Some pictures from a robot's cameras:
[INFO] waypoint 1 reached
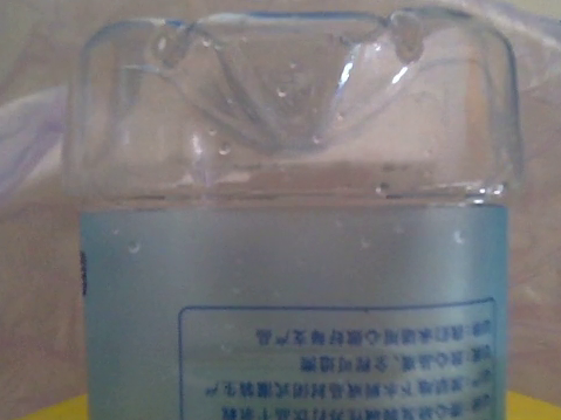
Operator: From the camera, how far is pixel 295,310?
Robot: 1.9 inches
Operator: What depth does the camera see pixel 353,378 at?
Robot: 1.9 inches
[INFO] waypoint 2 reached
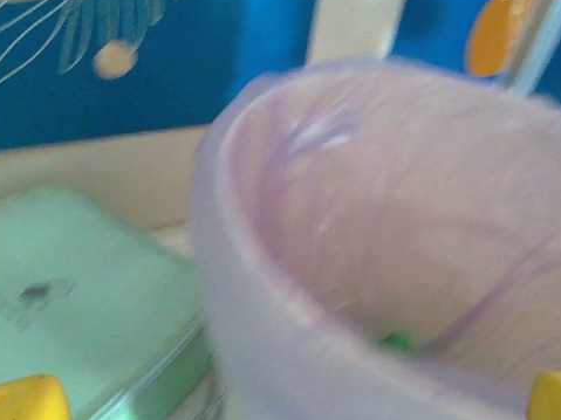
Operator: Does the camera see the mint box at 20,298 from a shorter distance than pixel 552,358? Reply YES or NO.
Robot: NO
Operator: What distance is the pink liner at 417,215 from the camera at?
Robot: 14.6 inches
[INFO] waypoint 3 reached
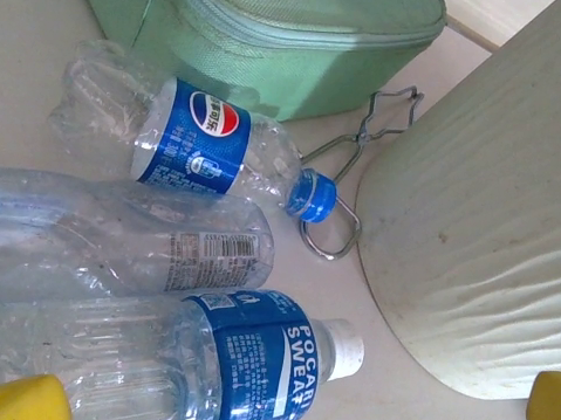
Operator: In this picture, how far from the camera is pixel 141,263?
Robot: 7.3 inches
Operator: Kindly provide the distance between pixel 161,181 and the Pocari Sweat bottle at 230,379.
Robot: 4.0 inches
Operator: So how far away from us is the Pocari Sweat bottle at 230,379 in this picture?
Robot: 6.7 inches
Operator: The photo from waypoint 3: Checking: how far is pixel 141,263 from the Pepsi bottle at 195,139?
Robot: 2.6 inches
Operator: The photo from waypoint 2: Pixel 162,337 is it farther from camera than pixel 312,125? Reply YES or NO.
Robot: YES
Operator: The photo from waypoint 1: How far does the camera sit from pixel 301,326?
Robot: 1.9 inches
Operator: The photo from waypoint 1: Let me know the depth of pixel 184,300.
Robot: 2.0 inches
